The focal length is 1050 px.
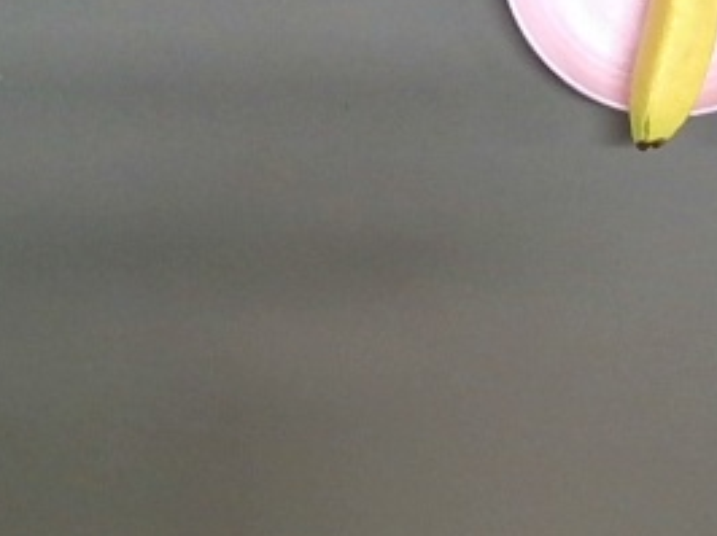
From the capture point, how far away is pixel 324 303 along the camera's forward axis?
674mm

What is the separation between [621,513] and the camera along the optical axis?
681 millimetres

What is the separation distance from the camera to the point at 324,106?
63.6 cm

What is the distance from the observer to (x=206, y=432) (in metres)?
0.716

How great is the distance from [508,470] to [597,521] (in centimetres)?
6.9

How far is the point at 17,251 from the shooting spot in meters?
0.701

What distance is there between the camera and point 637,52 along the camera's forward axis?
583 mm

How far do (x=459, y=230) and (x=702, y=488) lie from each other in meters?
0.233

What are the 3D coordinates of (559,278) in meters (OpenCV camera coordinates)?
(0.125, 0.007, 0.642)

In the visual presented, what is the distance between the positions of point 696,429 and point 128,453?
375 mm

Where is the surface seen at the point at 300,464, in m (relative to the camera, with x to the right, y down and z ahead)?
(-0.036, 0.128, 0.711)

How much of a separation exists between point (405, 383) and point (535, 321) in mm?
93

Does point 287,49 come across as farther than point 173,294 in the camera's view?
No

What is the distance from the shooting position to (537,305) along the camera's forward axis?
0.650 m

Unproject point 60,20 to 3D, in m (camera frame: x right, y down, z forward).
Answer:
(-0.178, -0.151, 0.650)

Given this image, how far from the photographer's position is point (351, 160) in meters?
0.643

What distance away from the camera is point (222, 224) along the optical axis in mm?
671

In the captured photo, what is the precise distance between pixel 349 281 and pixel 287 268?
4.0 cm

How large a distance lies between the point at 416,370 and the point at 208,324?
136 mm

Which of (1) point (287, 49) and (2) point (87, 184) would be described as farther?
(2) point (87, 184)
